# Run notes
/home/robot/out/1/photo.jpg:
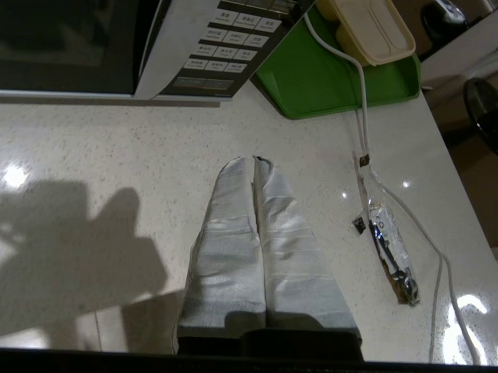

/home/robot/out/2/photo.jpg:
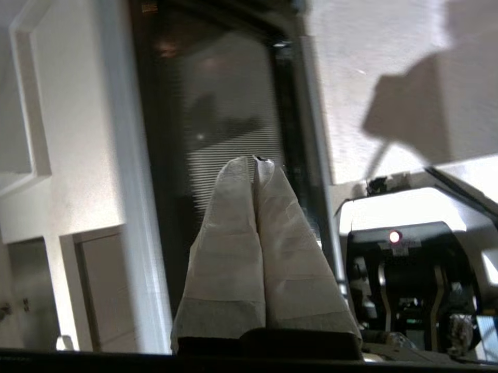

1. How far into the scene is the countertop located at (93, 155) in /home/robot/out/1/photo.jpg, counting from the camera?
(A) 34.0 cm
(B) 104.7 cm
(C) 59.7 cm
(A) 34.0 cm
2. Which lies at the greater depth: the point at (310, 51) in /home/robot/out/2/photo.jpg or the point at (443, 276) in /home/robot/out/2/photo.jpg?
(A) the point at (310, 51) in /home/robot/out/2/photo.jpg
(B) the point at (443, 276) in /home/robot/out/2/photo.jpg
(B) the point at (443, 276) in /home/robot/out/2/photo.jpg
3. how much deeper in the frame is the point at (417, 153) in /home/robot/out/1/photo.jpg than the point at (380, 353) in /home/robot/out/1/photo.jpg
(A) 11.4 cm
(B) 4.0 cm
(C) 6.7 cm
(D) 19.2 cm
(D) 19.2 cm
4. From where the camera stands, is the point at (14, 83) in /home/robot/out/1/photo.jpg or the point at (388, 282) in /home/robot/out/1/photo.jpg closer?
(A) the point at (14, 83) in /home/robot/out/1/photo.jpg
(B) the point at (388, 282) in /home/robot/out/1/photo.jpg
(A) the point at (14, 83) in /home/robot/out/1/photo.jpg
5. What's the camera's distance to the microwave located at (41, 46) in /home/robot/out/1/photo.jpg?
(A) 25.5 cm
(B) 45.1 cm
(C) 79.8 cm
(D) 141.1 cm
(A) 25.5 cm
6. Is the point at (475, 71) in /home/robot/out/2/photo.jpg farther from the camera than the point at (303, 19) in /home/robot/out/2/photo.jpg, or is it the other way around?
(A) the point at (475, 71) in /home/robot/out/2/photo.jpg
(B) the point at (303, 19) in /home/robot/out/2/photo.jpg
(B) the point at (303, 19) in /home/robot/out/2/photo.jpg
